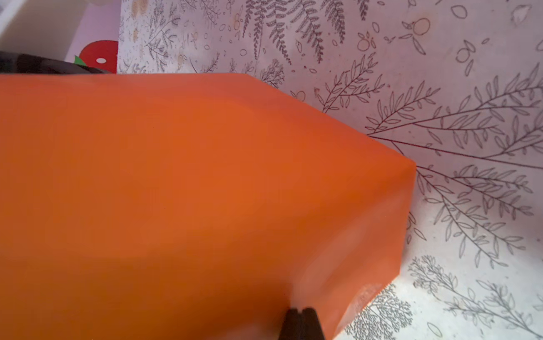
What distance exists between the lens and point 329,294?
10.9 cm

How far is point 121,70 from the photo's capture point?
53.0 centimetres

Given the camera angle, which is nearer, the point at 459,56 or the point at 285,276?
the point at 285,276

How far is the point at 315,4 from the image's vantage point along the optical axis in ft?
0.63

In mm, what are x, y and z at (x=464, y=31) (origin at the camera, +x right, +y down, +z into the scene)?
(93, -62, 124)

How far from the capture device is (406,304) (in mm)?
149

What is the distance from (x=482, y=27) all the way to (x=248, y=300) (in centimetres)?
14.6

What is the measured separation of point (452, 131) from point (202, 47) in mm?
266

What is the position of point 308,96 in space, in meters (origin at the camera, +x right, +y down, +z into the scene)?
(0.028, -0.050, 0.200)

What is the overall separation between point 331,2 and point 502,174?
0.14 meters

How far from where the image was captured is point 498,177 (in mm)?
116

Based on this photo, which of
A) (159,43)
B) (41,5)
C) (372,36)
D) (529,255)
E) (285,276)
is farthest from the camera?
(159,43)

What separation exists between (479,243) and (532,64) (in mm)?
76

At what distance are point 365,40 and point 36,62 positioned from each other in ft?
0.56

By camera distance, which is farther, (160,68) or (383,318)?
(160,68)

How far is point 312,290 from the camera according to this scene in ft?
0.32

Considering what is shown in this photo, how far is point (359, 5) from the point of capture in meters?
0.17

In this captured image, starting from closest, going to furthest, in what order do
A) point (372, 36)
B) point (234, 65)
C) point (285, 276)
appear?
1. point (285, 276)
2. point (372, 36)
3. point (234, 65)

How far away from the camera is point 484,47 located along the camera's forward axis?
4.65 inches

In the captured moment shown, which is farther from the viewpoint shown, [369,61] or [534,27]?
[369,61]

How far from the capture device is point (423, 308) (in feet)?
0.47

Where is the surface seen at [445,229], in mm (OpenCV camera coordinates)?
(89, 28, 133)

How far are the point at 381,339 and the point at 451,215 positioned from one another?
8.3 cm
